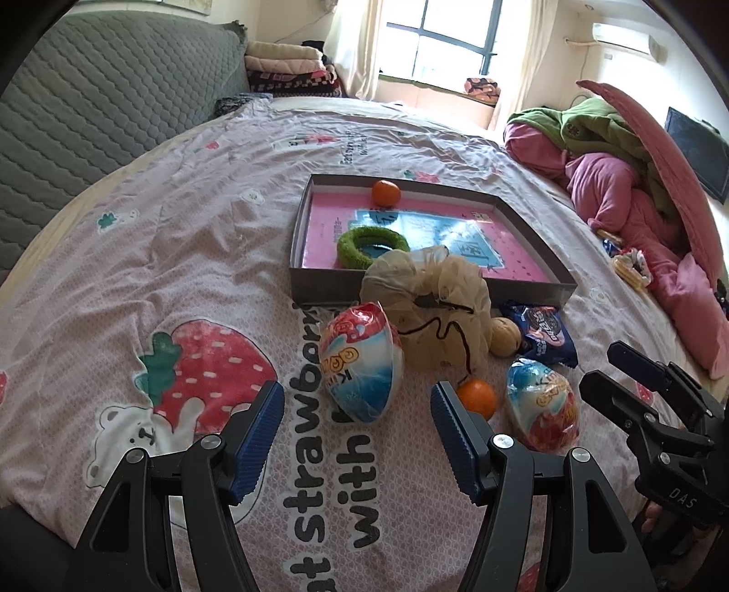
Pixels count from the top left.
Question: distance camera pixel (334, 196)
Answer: 0.368 metres

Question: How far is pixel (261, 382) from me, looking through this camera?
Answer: 0.169 metres

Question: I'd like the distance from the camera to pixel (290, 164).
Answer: 0.428 metres

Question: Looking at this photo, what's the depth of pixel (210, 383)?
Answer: 0.161 metres

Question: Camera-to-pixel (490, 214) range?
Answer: 0.398 metres

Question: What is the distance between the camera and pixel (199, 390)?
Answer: 0.158 metres

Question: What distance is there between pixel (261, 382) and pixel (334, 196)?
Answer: 0.287 metres

